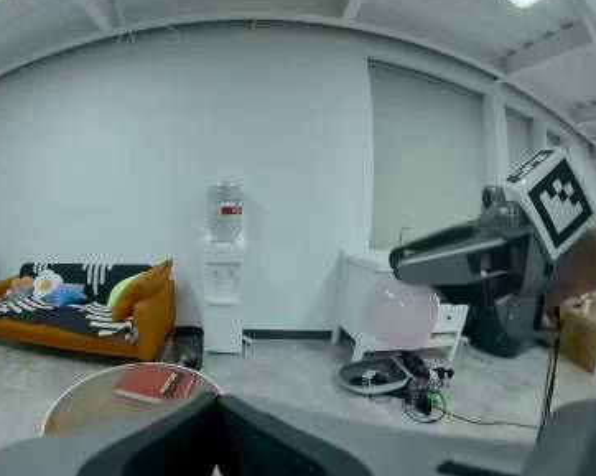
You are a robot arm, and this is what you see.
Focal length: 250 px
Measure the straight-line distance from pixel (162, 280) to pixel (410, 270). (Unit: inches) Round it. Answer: 65
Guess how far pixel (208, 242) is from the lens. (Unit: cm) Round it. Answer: 176
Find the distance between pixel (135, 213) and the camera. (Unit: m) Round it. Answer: 1.77
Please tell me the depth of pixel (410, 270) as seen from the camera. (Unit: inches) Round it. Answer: 10
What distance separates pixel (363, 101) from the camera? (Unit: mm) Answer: 2208
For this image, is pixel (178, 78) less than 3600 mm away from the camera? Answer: yes
